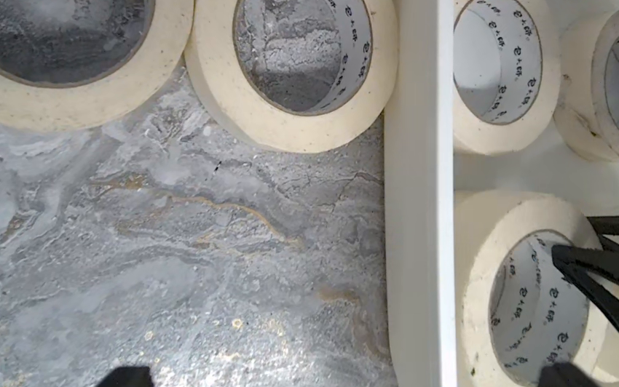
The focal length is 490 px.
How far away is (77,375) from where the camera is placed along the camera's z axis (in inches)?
10.21

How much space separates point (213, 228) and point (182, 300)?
0.124 ft

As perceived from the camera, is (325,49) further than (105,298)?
Yes

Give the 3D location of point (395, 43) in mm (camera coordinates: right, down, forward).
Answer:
(49, -81, 267)

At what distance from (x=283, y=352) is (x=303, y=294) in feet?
0.104

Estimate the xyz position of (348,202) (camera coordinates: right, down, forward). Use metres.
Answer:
(0.025, 0.003, 0.306)

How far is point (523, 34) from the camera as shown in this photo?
313 mm

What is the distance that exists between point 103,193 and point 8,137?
0.048 metres

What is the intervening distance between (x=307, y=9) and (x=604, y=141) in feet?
0.768

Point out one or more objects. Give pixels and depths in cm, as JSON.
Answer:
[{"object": "top roll", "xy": [475, 285], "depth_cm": 26.7}]

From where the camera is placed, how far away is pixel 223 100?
0.236 metres

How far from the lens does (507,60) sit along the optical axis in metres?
0.334

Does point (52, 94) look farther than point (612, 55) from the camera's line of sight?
No

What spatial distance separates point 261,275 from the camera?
0.289 metres

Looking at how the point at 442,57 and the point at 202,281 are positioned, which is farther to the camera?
the point at 202,281

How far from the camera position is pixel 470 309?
0.265 metres

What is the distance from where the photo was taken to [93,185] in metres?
0.252

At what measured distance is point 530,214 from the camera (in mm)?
285
